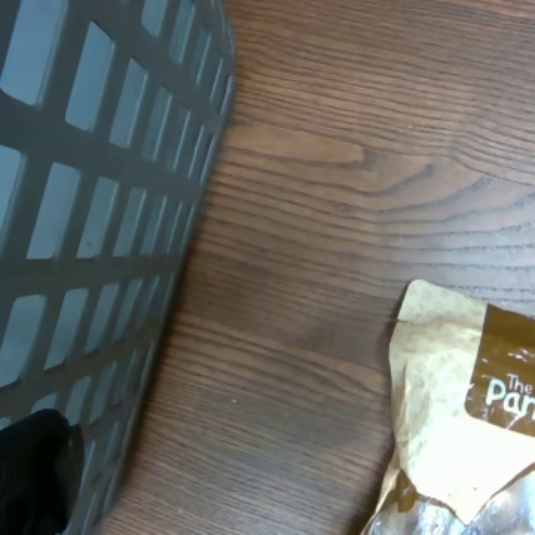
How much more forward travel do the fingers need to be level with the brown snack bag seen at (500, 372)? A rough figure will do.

0.12 meters

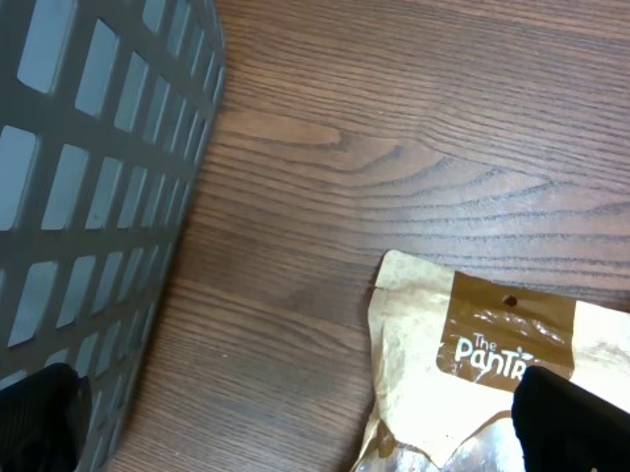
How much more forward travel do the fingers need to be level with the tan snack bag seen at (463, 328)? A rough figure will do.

0.12 meters

